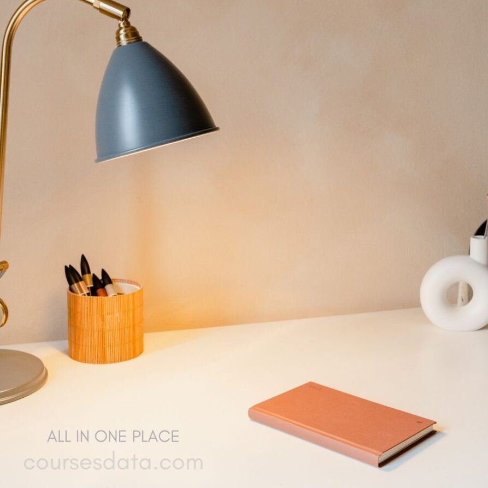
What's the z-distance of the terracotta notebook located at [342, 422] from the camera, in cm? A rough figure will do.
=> Maybe 126 centimetres.
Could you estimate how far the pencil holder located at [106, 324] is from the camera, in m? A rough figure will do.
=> I'd estimate 1.45 metres.
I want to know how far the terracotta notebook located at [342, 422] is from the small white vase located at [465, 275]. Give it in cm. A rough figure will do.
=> About 44 centimetres.
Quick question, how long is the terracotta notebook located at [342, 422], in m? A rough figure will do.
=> Looks like 0.20 metres.
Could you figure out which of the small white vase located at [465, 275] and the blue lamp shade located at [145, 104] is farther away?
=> The small white vase is more distant.
